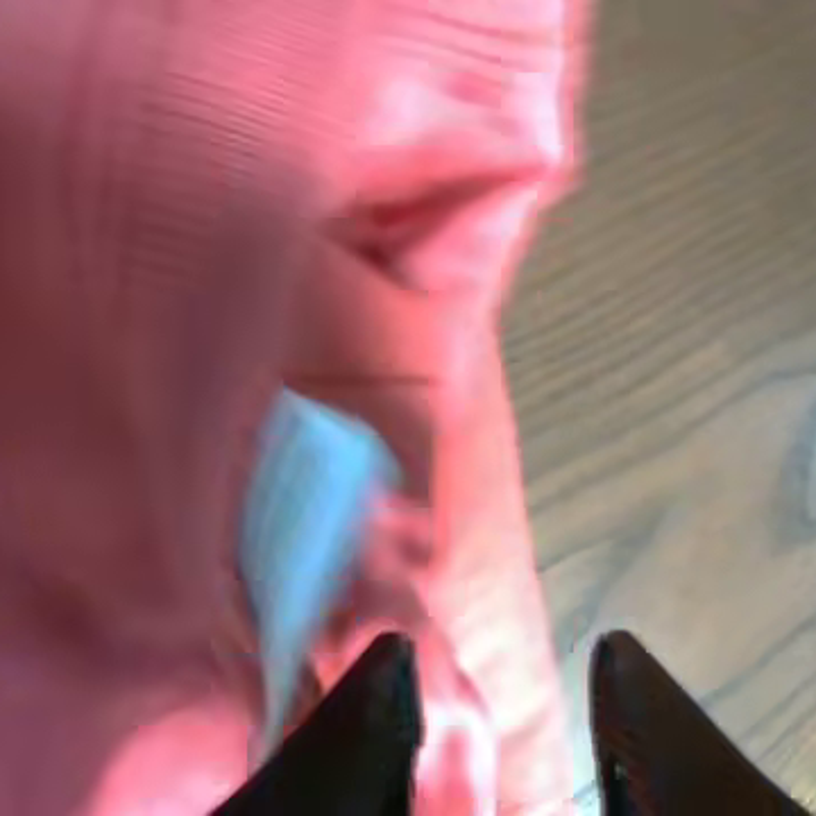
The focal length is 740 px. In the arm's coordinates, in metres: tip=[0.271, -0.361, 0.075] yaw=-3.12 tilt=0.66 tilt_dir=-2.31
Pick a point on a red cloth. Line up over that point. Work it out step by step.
Red cloth: pixel (73, 341)
Going straight down, the gripper lands at: (335, 560)
Error right in the image ~ -0.052 m
Error up in the image ~ 0.047 m
Image right, in the arm's axes = (cos(yaw), sin(yaw)) = (cos(-3.12), sin(-3.12)) = (-1.000, -0.022)
Image up, in the arm's axes = (-sin(yaw), cos(yaw)) = (0.022, -1.000)
Move = error right * image right + error up * image up = -0.052 * (-1.000, -0.022) + 0.047 * (0.022, -1.000) = (0.053, -0.046) m
New position = tip + move = (0.271, -0.361) + (0.053, -0.046) = (0.324, -0.407) m
Length of the move = sqrt(0.053**2 + (-0.046)**2) = 0.070 m
Lined up to begin with (within 0.02 m)? 0.070 >= 0.02, so no
